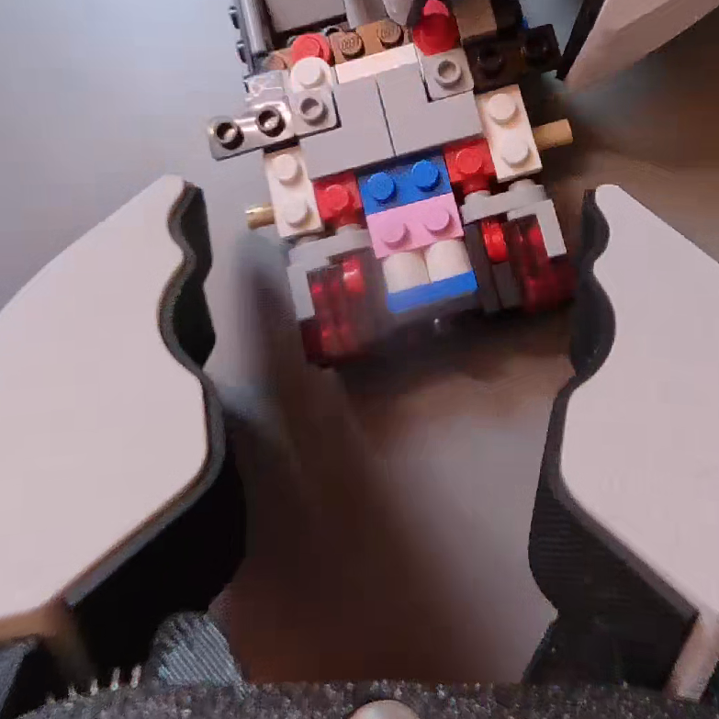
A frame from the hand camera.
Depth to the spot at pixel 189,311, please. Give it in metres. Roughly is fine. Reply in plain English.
From where the picture was taken, the spot at pixel 189,311 is about 0.10m away.
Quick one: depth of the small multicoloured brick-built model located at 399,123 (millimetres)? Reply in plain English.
Looking through the camera, the small multicoloured brick-built model located at 399,123 is about 125mm away.
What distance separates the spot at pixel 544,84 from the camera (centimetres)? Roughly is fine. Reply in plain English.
In camera coordinates, the spot at pixel 544,84 has a depth of 14cm.
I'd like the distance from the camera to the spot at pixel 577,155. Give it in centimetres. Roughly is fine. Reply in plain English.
The estimated depth of the spot at pixel 577,155 from the camera is 14cm.
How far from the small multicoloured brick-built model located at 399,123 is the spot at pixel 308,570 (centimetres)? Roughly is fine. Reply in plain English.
The distance separating the spot at pixel 308,570 and the small multicoloured brick-built model located at 399,123 is roughly 9cm.
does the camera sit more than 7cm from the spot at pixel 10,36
yes
